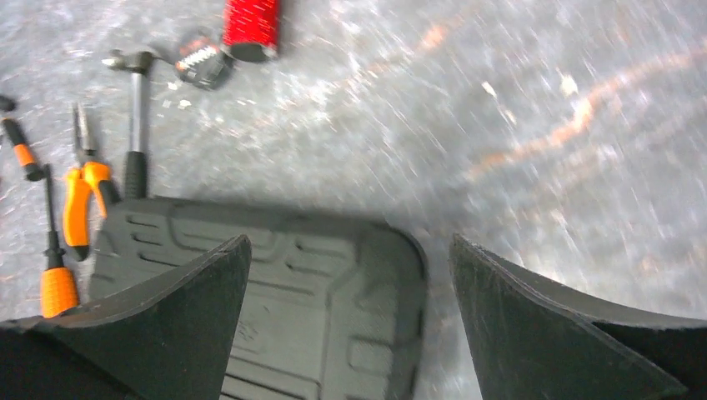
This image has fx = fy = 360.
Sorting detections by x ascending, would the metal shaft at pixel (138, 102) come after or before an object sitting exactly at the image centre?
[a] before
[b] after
[a]

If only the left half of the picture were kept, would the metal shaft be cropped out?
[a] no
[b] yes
[a]

